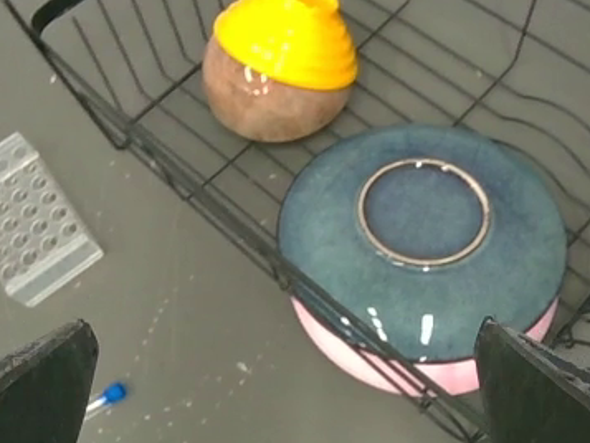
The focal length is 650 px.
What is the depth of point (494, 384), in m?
0.135
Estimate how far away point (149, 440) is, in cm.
48.4
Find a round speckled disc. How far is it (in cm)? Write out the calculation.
Location: (427, 228)
Opposite edges: (333, 147), (536, 321)
Size in pixels = sqrt((536 - 333)^2 + (321 - 147)^2) = 267 px
True size ≈ 19.9 cm
Distance from the camera = focal length * true size / size in pixels = 650 * 19.9 / 267 = 48.4 cm
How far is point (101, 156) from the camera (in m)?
0.586
